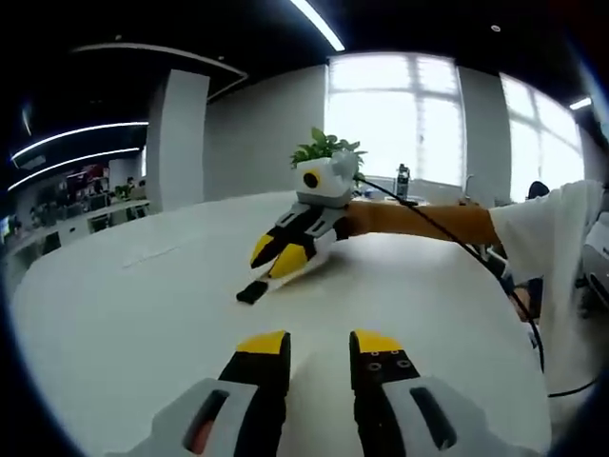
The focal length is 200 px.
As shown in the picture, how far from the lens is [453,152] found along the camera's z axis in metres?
1.767

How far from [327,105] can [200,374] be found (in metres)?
2.815

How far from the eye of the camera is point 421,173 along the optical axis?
6.660 feet

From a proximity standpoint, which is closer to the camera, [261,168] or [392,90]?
[392,90]

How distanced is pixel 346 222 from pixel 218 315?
209mm

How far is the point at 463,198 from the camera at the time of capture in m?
1.793

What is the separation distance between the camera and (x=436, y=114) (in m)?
1.705

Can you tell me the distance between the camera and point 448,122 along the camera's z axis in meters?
1.664

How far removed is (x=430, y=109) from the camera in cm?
171.6

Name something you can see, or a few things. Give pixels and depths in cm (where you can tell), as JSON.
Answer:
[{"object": "white tabletop", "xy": [124, 305]}, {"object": "bare forearm", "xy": [419, 222], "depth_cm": 29.6}, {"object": "white sleeve", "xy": [542, 238]}]

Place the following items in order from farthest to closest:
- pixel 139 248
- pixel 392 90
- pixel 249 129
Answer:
1. pixel 249 129
2. pixel 392 90
3. pixel 139 248

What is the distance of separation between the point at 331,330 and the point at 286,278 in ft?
0.353

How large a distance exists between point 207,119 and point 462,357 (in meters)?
4.385

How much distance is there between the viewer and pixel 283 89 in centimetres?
233.6

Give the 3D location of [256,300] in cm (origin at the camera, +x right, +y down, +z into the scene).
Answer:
(-6.1, 6.5, 20.5)

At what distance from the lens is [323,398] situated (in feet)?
0.325

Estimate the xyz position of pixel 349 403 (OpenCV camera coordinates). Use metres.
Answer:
(0.023, 0.103, 0.094)

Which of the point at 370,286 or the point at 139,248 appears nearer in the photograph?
the point at 370,286
